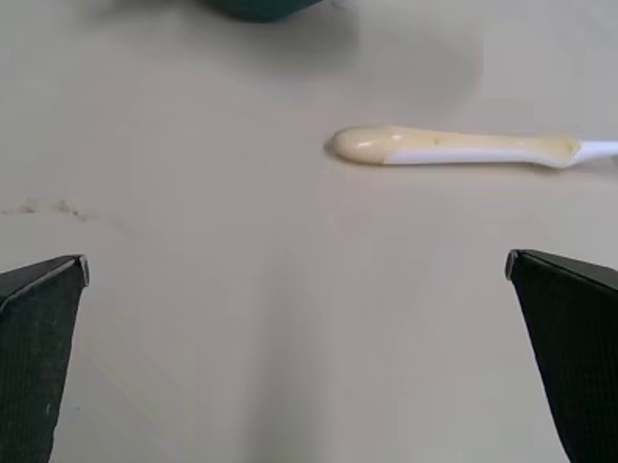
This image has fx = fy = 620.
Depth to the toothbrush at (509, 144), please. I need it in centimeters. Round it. 27
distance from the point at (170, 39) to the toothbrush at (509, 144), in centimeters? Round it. 16
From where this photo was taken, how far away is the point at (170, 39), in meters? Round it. 0.29
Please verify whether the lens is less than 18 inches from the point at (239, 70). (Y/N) Y
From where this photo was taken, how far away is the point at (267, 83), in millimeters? 285
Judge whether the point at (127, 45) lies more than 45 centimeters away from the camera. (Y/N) N
